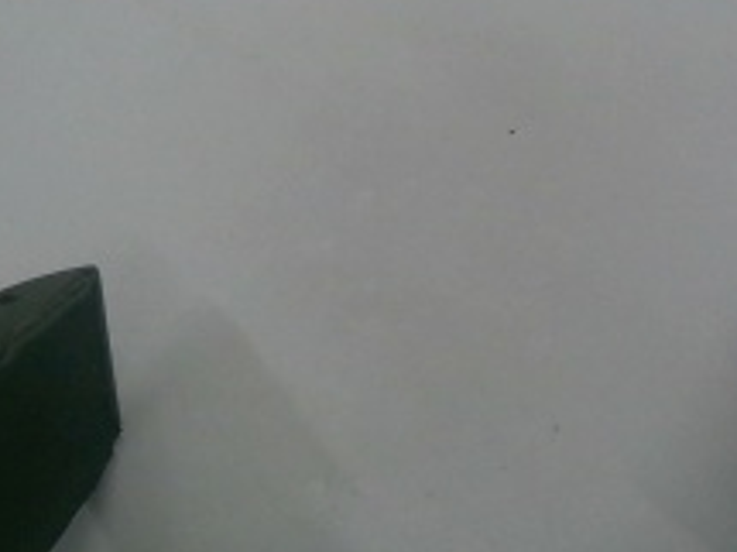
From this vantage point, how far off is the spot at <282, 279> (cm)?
~10.6 centimeters

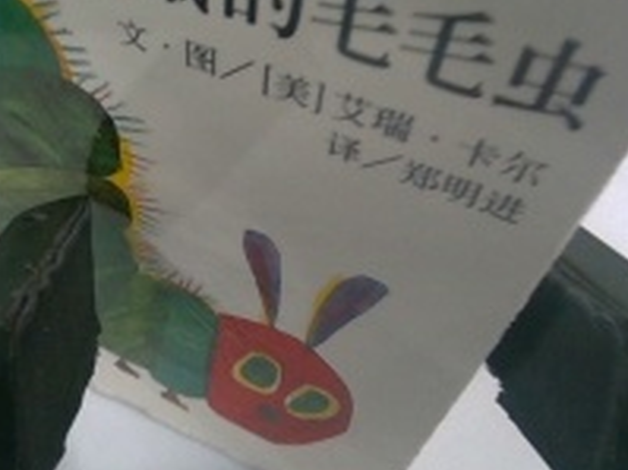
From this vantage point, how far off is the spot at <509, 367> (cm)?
~9.3 centimeters

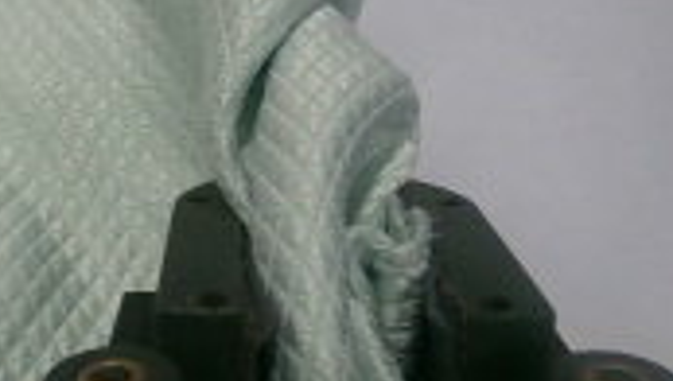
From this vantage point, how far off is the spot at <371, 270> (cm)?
~9.4 centimeters

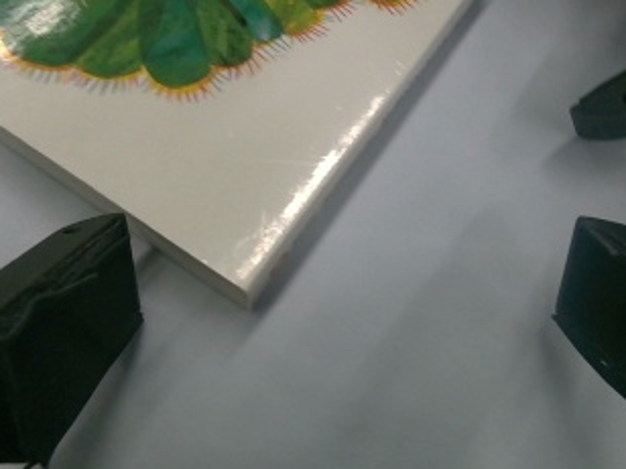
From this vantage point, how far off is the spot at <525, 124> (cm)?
~12.5 centimeters

